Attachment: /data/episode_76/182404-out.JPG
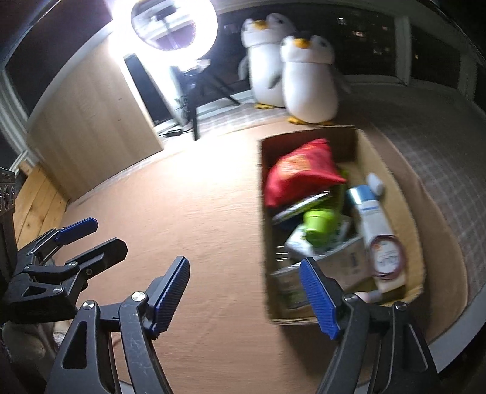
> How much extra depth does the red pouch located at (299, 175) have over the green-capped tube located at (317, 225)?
2.8 centimetres
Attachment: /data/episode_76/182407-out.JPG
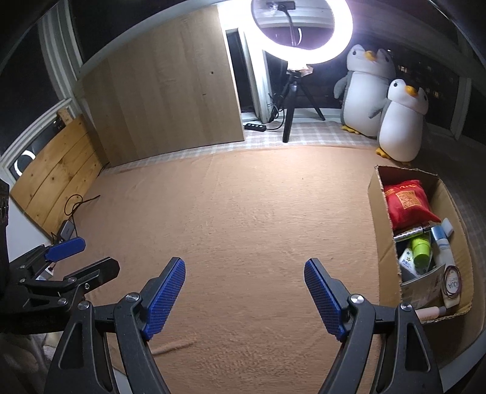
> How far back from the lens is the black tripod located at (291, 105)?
41.5 centimetres
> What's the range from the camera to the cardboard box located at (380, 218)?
23.4 centimetres
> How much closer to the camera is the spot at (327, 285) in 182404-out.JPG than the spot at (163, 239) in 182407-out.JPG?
25.0 centimetres
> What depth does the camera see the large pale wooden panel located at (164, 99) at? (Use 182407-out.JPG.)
43.3 centimetres
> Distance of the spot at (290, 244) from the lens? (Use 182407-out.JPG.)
27.7 centimetres
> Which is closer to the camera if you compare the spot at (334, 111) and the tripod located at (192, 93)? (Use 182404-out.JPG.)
the spot at (334, 111)
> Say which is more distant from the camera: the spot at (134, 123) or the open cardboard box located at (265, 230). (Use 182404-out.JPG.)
the spot at (134, 123)
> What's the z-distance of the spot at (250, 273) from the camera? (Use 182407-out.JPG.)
26.0 centimetres
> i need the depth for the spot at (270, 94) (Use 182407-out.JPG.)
47.3 centimetres
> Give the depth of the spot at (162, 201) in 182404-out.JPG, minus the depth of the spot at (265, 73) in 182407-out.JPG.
-6.6 centimetres
